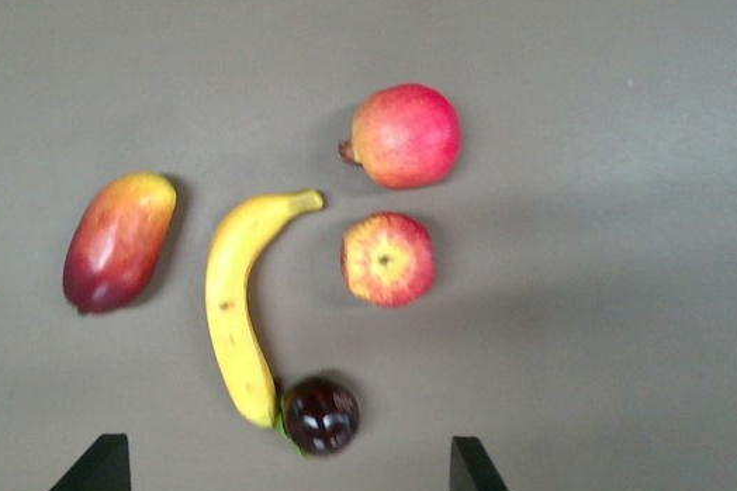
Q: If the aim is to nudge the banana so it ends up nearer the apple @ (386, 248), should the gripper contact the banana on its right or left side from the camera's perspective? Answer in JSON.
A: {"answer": "left"}
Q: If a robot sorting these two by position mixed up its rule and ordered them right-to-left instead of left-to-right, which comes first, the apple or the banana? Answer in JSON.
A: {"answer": "the apple"}
